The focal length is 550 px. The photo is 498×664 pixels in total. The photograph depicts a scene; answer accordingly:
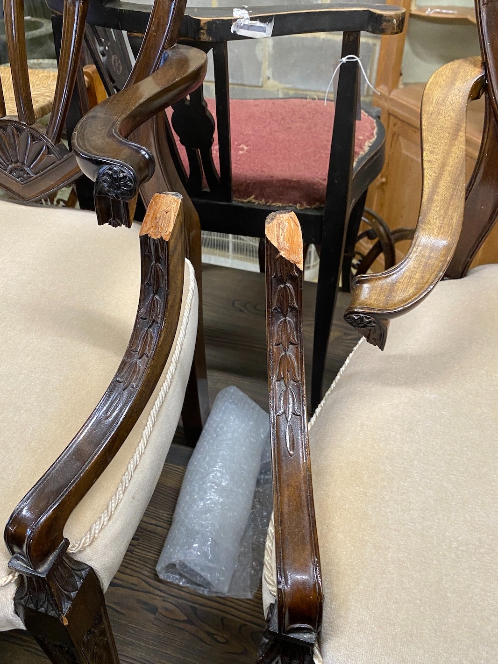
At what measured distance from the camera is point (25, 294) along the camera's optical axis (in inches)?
25.3

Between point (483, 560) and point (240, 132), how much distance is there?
0.89 meters

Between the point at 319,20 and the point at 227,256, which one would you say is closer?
the point at 319,20

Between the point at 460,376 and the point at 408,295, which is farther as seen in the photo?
the point at 460,376

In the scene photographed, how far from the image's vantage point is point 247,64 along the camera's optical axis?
1875mm

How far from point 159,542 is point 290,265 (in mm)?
663

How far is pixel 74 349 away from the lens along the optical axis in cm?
57

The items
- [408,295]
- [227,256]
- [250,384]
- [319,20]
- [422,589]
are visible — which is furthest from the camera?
[227,256]

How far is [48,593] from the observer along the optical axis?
416 millimetres

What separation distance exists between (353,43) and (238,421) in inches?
25.0

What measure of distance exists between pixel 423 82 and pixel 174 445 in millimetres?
1402

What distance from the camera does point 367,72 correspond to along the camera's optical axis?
5.87 feet

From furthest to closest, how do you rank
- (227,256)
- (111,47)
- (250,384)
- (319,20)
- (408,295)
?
(227,256)
(250,384)
(111,47)
(319,20)
(408,295)

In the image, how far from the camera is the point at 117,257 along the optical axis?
0.71 meters

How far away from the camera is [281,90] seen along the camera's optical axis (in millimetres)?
1878

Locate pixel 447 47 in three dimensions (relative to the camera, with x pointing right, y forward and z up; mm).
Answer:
(590, 1663, 844)

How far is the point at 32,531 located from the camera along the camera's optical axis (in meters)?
0.40

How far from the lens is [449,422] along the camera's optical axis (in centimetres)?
50

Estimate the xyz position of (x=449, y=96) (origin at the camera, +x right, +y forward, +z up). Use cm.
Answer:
(22, 61, 26)

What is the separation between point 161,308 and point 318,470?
0.21 m

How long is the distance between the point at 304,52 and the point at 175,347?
4.92 feet

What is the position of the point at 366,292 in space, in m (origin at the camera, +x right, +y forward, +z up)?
(0.10, 0.47, 0.03)

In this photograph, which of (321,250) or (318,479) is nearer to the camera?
(318,479)
